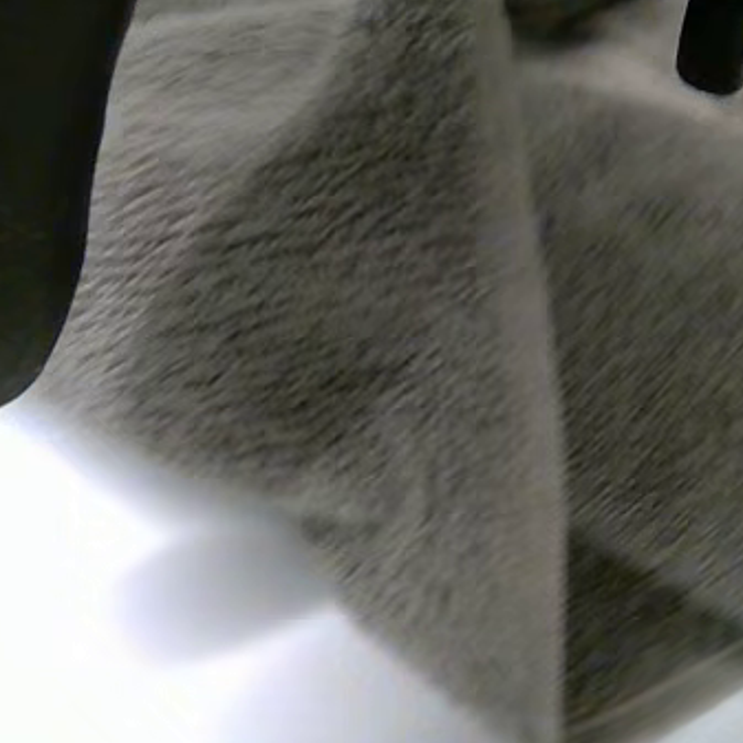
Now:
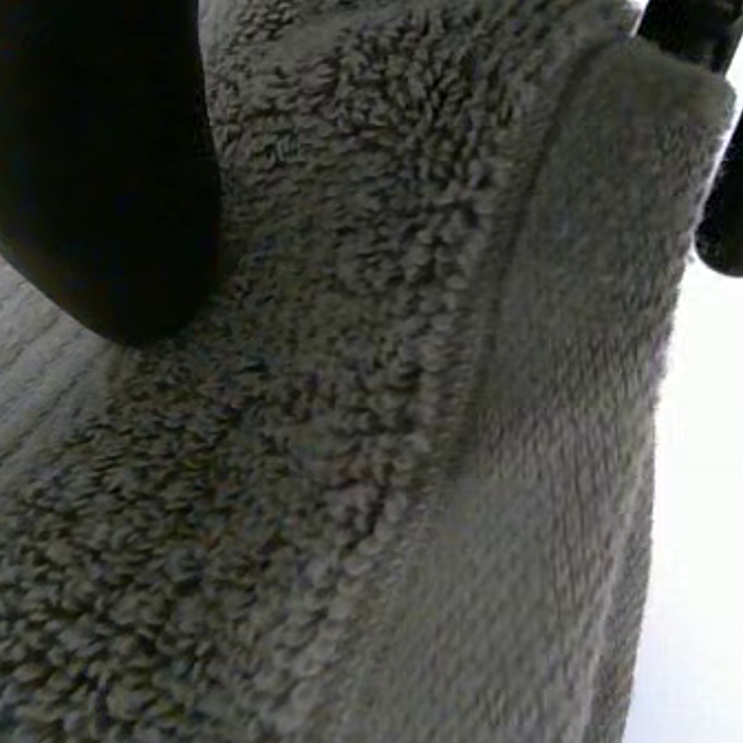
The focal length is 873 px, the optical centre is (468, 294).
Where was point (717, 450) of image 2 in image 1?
out of view
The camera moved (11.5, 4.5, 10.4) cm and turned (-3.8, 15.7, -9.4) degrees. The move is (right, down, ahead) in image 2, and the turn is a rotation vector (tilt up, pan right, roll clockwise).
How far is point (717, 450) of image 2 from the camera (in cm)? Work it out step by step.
In image 1: out of view, so can't triangulate
Depth ≈ 30.2 cm
